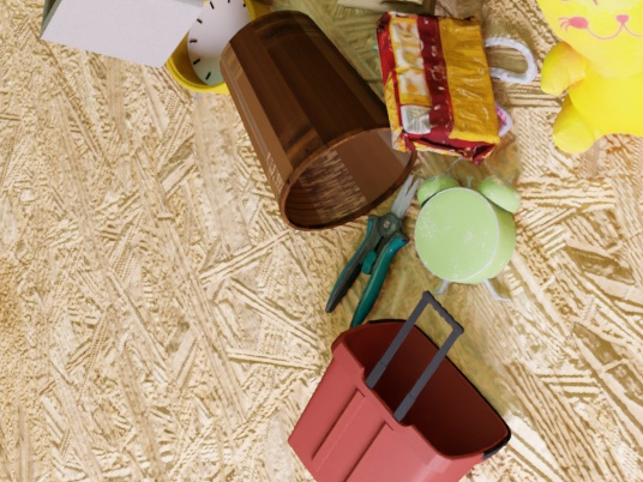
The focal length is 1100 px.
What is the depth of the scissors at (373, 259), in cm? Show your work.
Opposite edges: (417, 190), (351, 319)
Physical span parallel to the image plane ≈ 13.0 cm
Span in pixels = √((417 − 351)² + (319 − 190)²) = 145 px
Depth = focal length × physical span ÷ span in pixels = 1100 × 13.0 ÷ 145 = 98.6 cm
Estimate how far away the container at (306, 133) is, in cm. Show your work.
Opposite edges: (248, 23), (363, 215)
Physical span parallel to the image plane ≈ 20.2 cm
Span in pixels = √((363 − 248)² + (215 − 23)²) = 224 px
Depth = focal length × physical span ÷ span in pixels = 1100 × 20.2 ÷ 224 = 99.2 cm
